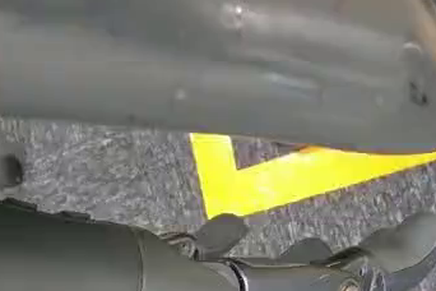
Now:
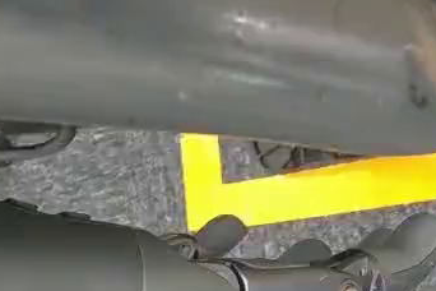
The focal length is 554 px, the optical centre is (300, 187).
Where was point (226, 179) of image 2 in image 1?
[239, 163]
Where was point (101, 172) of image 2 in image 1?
[113, 177]
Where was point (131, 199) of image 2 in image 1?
[147, 199]
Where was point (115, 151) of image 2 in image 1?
[124, 153]
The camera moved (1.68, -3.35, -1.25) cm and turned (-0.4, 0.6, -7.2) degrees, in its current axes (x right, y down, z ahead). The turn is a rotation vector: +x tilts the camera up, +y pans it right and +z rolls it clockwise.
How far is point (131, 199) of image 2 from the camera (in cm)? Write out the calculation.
In image 1: (147, 199)
Lens distortion: small
Corrected for the turn = (147, 199) rotated by (0.4, -0.6, 7.2) degrees = (141, 175)
Shift in y = 175 - 199 = -24 px
Pixels from centre = 175 - 187 = -12 px
Depth = (focal length · move down - pixels from centre · move ahead) / shift = (554 · (-3.35) - (-12) · (-1.25)) / (-24) = (-1855.9 - 15) / (-24) = -1870.9 / (-24) = 78.0 cm
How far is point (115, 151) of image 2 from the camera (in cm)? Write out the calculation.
In image 1: (124, 153)
Lens distortion: small
Corrected for the turn = (124, 153) rotated by (0.4, -0.6, 7.2) degrees = (123, 127)
Shift in y = 127 - 151 = -24 px
Pixels from centre = 127 - 187 = -60 px
Depth = (focal length · move down - pixels from centre · move ahead) / shift = (554 · (-3.35) - (-60) · (-1.25)) / (-24) = (-1855.9 - 75) / (-24) = -1930.9 / (-24) = 80.5 cm
